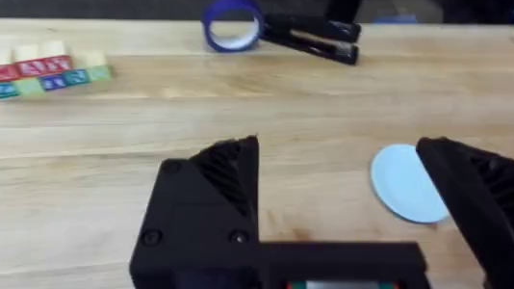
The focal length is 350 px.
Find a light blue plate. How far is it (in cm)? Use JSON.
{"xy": [403, 187], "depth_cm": 46.8}
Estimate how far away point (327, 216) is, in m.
0.436
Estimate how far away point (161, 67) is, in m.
0.556
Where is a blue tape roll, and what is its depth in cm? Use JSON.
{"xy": [230, 3], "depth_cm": 52.7}
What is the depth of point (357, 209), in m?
0.446
